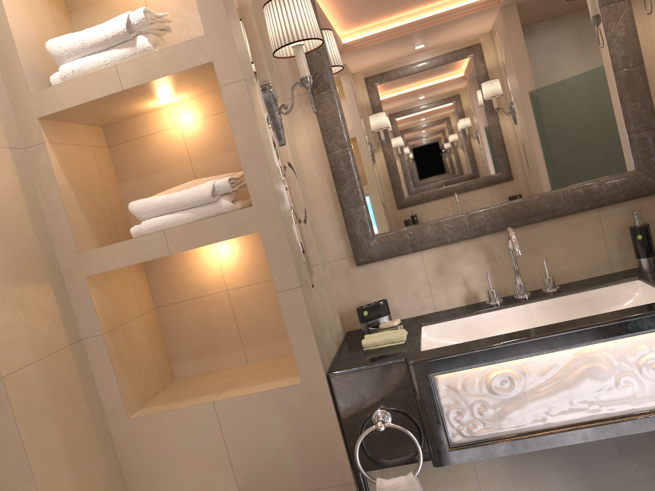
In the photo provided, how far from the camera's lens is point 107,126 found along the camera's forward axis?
221cm

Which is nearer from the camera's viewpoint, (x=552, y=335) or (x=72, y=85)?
(x=552, y=335)

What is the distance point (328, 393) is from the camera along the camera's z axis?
5.89 ft

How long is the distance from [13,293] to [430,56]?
1560mm

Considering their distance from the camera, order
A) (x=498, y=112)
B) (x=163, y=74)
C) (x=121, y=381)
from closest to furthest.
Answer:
(x=163, y=74) < (x=121, y=381) < (x=498, y=112)

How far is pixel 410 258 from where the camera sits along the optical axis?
2200 mm

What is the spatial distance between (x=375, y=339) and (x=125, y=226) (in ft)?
3.39

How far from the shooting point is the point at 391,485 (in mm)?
1716

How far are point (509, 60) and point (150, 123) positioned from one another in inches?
51.9

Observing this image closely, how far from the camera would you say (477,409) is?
5.59 feet

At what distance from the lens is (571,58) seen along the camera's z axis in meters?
2.01

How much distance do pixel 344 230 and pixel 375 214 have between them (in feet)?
0.45

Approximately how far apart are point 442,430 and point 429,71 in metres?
1.23

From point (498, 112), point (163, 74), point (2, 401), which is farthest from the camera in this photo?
point (498, 112)

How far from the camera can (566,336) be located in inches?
63.4

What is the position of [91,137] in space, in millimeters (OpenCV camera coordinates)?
(-858, -393, 2122)

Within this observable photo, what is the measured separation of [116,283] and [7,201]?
0.46m

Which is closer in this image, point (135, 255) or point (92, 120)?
point (135, 255)

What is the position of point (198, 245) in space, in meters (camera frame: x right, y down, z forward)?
(-0.40, 0.00, 1.81)

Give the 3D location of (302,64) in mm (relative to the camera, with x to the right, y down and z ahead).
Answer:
(-82, -594, 1906)

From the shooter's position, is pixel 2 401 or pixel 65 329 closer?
pixel 2 401

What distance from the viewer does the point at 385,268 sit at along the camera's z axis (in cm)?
222

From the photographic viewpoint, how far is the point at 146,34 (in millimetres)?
1826
